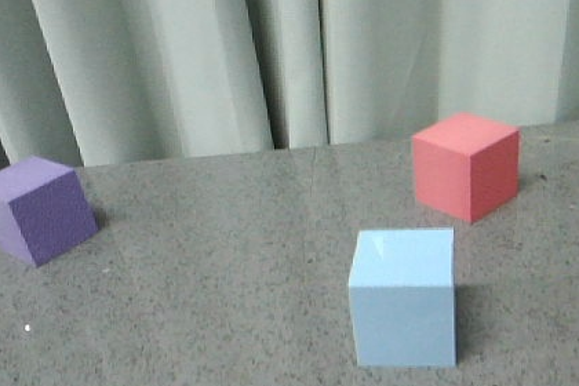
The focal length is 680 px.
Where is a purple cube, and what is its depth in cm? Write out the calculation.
Location: (33, 206)
Edge pixels: (14, 164), (59, 254)
Apparent span = √((59 − 14)² + (254 − 164)²) = 101 px
Real span ≈ 8.3 cm
Distance = focal length × real span / apparent span = 680 × 8.3 / 101 = 55.9 cm
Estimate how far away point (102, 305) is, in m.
0.494
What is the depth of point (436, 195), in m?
0.555
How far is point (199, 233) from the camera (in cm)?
56.6
